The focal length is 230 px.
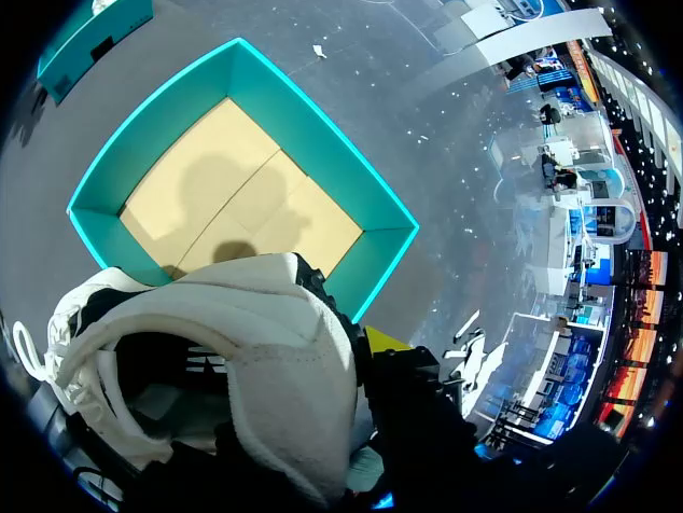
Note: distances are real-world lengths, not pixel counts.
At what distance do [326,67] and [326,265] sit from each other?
0.42 meters

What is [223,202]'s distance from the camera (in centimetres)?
31.3

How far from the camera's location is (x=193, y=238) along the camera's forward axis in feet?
0.98

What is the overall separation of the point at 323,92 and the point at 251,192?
0.851 feet

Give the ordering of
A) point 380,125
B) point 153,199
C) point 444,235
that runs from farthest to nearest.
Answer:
point 444,235 > point 380,125 > point 153,199

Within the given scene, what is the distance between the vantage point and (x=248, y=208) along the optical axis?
33.2 centimetres

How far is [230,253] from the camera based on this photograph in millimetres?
326

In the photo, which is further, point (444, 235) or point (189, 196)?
point (444, 235)

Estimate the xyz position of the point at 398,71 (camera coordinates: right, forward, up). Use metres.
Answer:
(0.150, 0.450, 0.492)

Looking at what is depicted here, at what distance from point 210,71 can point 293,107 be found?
0.13 m

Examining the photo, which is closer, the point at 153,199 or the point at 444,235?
the point at 153,199

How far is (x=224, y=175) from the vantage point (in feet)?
1.01

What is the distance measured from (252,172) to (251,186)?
0.02 metres

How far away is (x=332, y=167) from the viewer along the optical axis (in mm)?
309

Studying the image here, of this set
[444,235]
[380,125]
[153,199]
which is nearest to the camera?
[153,199]

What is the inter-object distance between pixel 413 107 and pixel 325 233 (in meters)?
0.42

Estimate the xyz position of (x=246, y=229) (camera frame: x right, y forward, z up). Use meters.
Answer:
(-0.149, 0.334, 0.042)

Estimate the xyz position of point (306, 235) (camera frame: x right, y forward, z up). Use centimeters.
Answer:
(-5.9, 37.8, 3.5)

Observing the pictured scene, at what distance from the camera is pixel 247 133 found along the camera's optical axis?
313 mm

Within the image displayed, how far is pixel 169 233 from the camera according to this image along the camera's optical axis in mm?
279

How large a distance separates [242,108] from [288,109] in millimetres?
118

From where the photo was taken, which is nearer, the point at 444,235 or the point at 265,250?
the point at 265,250

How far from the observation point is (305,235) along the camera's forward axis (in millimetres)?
378
